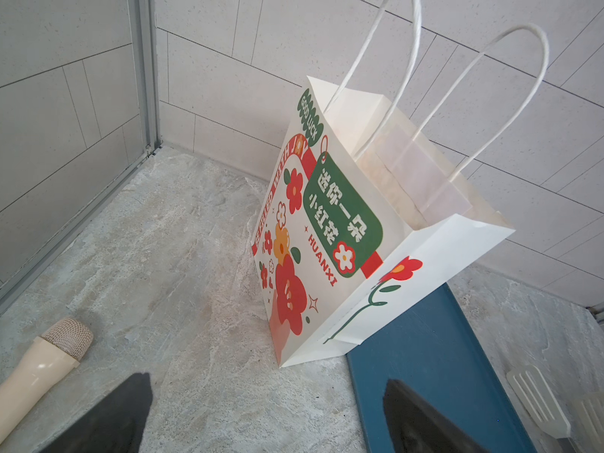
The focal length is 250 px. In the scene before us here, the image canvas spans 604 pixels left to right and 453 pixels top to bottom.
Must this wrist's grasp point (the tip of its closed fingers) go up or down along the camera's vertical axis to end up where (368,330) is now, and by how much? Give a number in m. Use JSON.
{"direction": "down", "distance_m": 0.061}

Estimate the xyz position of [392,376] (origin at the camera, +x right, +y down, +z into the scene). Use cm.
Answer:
(14.1, 22.4, 41.6)

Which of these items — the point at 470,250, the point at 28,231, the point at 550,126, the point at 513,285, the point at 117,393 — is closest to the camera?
the point at 117,393

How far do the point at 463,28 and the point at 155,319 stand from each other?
1.977ft

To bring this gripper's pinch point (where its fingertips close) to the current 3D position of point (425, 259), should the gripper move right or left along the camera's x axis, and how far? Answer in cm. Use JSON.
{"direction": "right", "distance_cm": 10.4}

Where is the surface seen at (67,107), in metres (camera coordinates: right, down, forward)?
(-0.342, -0.163, 0.336)

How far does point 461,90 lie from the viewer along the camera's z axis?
1.622ft

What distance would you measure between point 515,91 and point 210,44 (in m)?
0.532

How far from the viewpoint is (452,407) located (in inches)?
16.73

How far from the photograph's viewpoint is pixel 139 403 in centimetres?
7.1

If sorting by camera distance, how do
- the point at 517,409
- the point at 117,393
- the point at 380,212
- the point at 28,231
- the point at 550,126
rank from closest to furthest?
1. the point at 117,393
2. the point at 380,212
3. the point at 28,231
4. the point at 517,409
5. the point at 550,126

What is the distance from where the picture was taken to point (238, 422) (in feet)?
0.897

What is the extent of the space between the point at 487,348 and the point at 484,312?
86 millimetres

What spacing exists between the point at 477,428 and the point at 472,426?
10 mm

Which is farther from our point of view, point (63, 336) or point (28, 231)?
point (28, 231)

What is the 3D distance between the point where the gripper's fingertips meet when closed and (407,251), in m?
0.130

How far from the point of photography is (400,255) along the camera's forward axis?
181 millimetres

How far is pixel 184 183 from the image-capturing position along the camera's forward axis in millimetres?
482

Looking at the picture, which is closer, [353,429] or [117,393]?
[117,393]

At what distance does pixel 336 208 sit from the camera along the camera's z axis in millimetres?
218

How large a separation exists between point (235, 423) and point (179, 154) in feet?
1.581

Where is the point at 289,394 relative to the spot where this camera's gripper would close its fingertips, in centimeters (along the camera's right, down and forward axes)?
(-0.3, 14.5, 22.3)

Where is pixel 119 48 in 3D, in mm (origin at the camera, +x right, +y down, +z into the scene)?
(-307, -280, 404)

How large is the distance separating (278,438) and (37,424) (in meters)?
0.243

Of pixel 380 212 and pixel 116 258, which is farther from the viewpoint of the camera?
pixel 116 258

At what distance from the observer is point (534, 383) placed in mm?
478

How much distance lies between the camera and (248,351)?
0.328 metres
